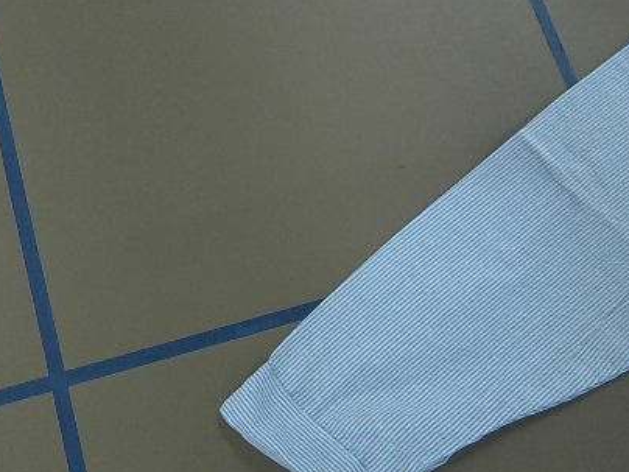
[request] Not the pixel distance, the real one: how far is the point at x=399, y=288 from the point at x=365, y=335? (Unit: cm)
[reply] Straight line: 4.0 centimeters.
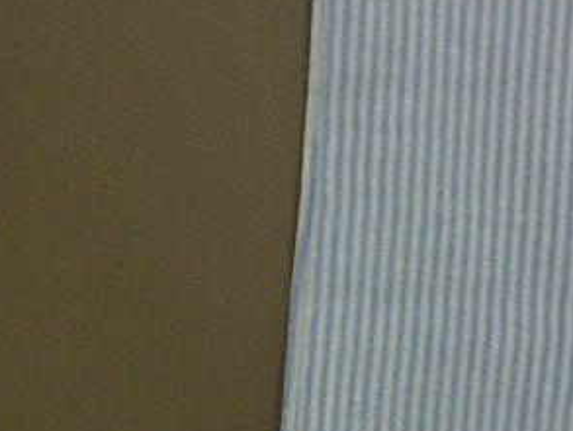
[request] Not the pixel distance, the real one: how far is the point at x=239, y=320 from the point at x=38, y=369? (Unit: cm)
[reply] Straight line: 3.5 centimeters.
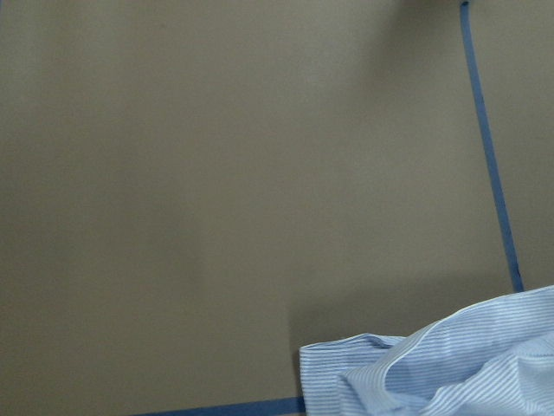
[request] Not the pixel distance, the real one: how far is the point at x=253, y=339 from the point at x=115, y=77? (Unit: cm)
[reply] Straight line: 21.5 centimeters.
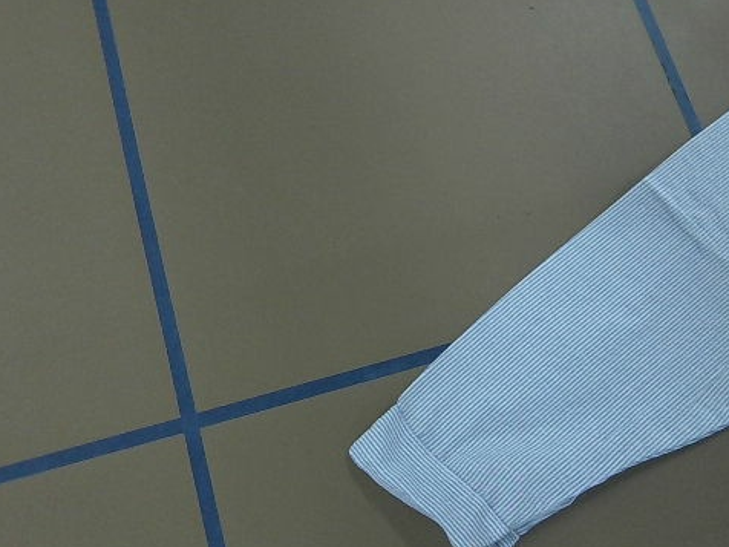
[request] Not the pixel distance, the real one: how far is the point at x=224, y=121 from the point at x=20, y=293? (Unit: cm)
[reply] Straight line: 17.9 centimeters.
